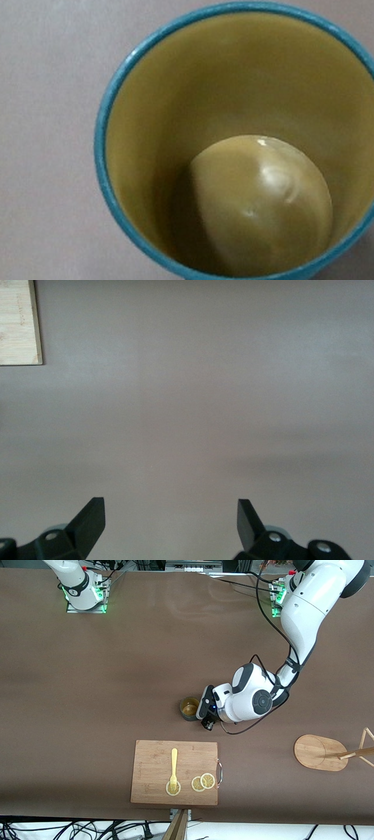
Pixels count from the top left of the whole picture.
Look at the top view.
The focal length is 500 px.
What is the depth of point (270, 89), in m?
0.181
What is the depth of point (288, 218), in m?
0.215
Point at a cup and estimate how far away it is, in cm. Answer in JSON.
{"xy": [248, 146], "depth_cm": 21.8}
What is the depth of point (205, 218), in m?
0.217
